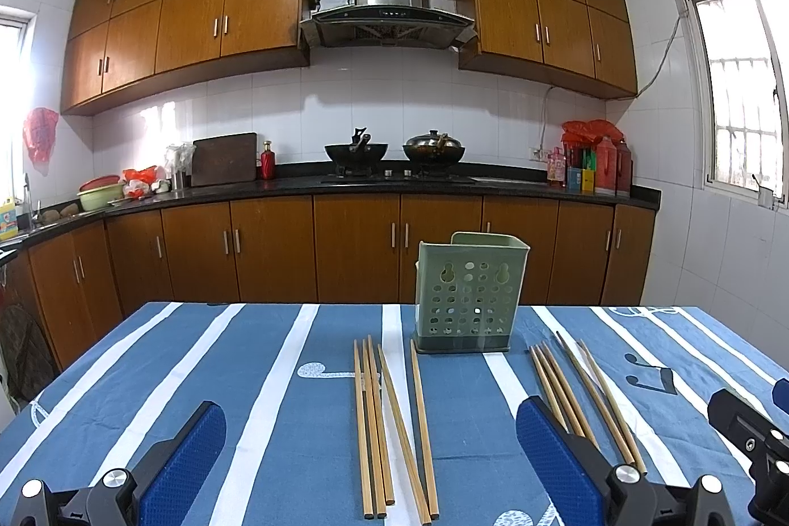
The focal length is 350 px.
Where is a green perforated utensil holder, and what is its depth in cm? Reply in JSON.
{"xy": [471, 277], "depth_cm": 39.9}
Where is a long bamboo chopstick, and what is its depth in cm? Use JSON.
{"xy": [358, 374], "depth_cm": 39.1}
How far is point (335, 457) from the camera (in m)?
0.278
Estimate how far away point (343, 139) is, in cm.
186.8
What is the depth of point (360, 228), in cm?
151.0
